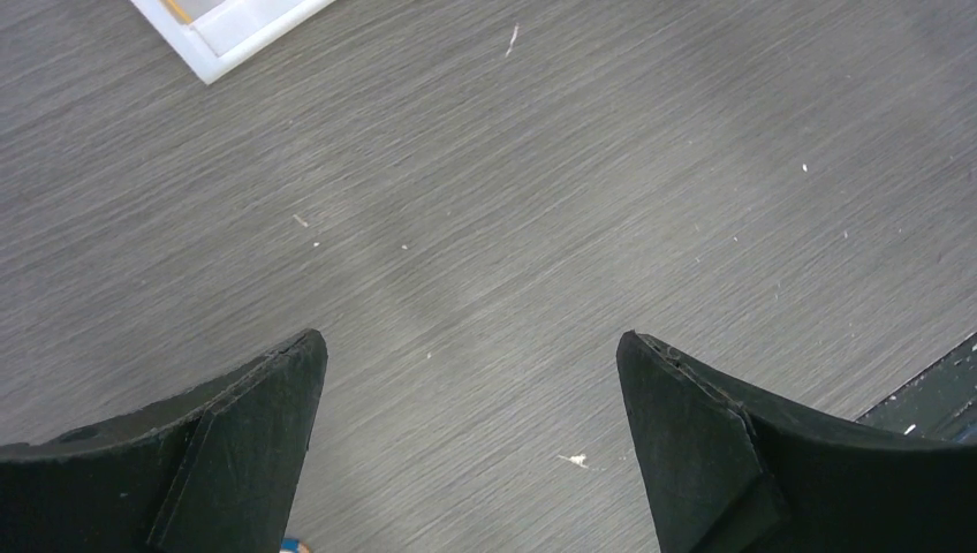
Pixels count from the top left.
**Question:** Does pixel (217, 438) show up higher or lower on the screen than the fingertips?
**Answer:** lower

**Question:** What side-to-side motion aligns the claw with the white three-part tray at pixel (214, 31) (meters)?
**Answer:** left 0.148 meters

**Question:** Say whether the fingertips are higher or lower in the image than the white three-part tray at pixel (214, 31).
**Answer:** lower

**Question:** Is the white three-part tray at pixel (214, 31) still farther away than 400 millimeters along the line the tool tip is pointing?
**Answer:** no

